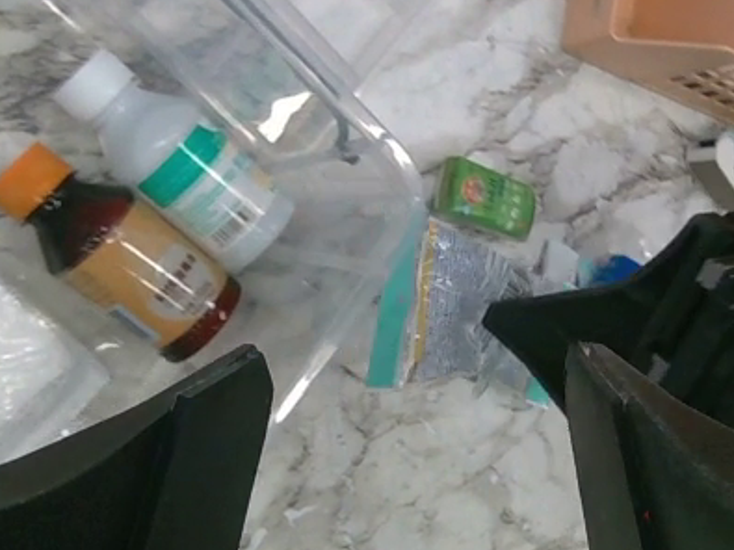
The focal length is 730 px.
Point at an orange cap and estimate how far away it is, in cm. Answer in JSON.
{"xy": [38, 173], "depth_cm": 26.7}
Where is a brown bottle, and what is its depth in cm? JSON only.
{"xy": [106, 244], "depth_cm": 27.5}
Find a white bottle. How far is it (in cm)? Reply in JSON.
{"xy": [160, 145], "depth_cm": 28.5}
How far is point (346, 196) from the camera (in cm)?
29.5
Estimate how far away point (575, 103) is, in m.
0.48
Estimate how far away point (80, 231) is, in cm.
27.2
